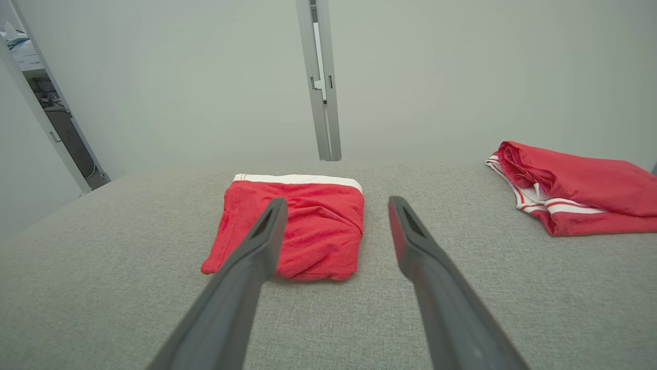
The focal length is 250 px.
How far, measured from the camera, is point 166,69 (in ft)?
2.696

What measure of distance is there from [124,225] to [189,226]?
121 mm

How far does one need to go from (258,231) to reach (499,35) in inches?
30.96

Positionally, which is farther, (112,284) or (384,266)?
(112,284)

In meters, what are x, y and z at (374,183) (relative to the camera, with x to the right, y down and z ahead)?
(0.075, -0.002, 0.405)

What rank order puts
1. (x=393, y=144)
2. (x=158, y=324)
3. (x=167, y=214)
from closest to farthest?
(x=158, y=324)
(x=167, y=214)
(x=393, y=144)

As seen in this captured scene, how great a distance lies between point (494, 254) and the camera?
0.843ft

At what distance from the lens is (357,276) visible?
0.252 m

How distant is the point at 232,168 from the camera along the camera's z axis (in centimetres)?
54.1

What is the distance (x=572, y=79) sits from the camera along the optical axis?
616 mm

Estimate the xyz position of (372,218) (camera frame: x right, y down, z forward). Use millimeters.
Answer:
(58, 43, 326)

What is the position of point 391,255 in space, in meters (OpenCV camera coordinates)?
(0.068, 0.075, 0.269)

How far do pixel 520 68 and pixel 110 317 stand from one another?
92.2 centimetres

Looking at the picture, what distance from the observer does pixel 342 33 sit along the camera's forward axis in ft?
2.222

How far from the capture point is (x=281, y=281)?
10.16 inches

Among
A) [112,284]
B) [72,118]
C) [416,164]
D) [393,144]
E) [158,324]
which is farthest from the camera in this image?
[72,118]

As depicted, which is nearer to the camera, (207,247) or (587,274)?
(587,274)

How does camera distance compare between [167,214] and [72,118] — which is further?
[72,118]

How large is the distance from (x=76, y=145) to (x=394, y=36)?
133.2 cm

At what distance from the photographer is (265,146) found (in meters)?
0.893

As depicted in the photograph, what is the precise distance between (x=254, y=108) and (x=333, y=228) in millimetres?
683

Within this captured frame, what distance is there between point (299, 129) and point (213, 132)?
1.061 ft

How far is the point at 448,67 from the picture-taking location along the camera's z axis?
2.178ft
